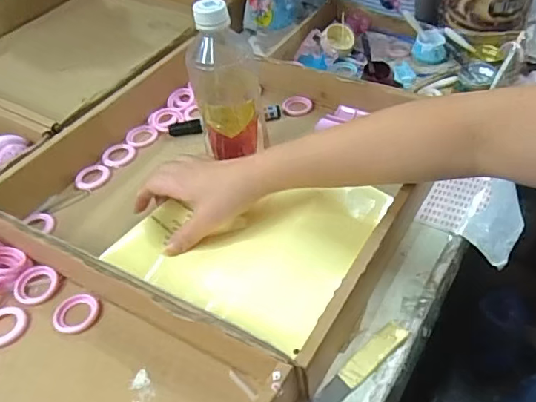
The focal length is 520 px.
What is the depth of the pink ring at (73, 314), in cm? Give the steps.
Endpoints: (52, 314), (100, 314)
Real size ≈ 4.2 cm
Size in pixels = 100 − 52 = 48 px
Depth = focal length × real size / size in pixels = 520 × 4.2 / 48 = 45.5 cm
